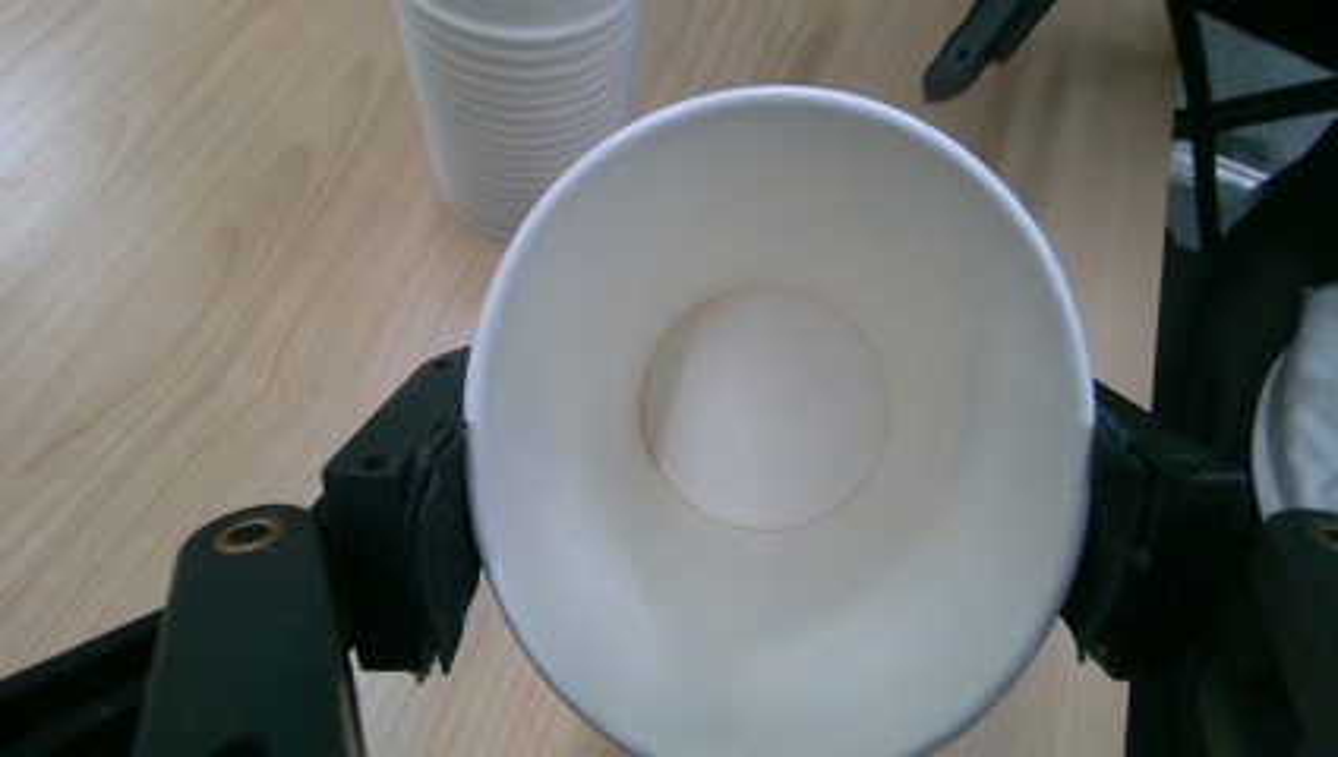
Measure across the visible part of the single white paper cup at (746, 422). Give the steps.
Real size ≈ 7.3 cm
Endpoints: (471, 422), (1090, 422)
Apparent size = 1090 − 471 = 619 px
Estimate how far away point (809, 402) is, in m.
0.128
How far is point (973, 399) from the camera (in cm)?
9.4
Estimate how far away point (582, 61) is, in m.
0.190
